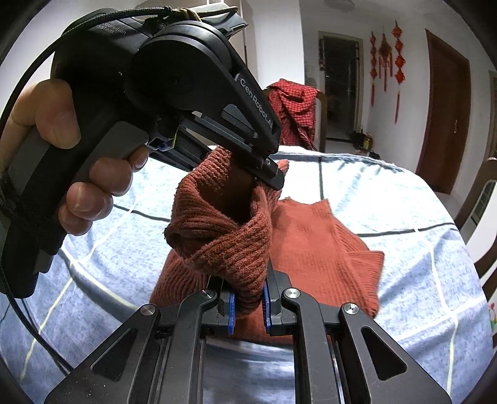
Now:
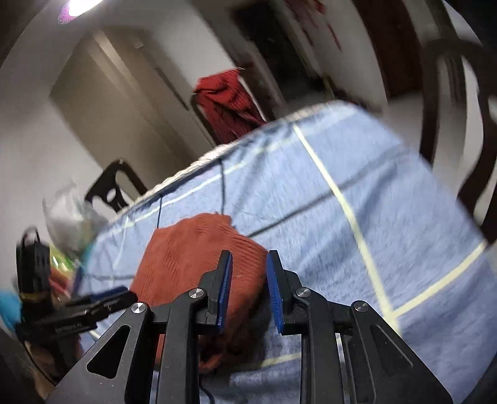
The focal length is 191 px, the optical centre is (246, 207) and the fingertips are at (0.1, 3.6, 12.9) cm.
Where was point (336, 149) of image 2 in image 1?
[414, 202]
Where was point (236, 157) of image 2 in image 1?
[336, 166]
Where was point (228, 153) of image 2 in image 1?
[329, 159]
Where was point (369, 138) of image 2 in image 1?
[433, 206]
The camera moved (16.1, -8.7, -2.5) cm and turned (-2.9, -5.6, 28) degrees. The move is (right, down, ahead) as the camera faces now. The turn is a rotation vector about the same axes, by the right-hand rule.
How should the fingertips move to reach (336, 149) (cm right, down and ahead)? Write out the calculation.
In image 1: (414, 202)
Lens distortion: too large to triangulate
Depth by eye ≈ 23.7 cm
Right of the camera ≈ 12.6 cm
Down from the camera ≈ -8.1 cm
From the fingertips = (right, down, depth) - fingertips = (12.6, -8.1, 23.7) - (0.1, 3.6, 12.9) = (12.5, -11.7, 10.8) cm
Would closing now pinch that exact spot? no
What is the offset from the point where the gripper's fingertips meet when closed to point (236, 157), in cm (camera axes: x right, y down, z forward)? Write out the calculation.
In image 1: (336, 166)
Lens distortion: too large to triangulate
Depth by eye ≈ 34.1 cm
Right of the camera = (x - centre x) × depth / focal length = (236 - 246) × 34.1 / 191 = -1.8 cm
Down from the camera = (y - centre y) × depth / focal length = (157 - 207) × 34.1 / 191 = -8.9 cm
From the fingertips = (right, down, depth) - fingertips = (-1.8, -8.9, 34.1) - (0.1, 3.6, 12.9) = (-1.9, -12.5, 21.2) cm
Would closing now pinch that exact spot? no
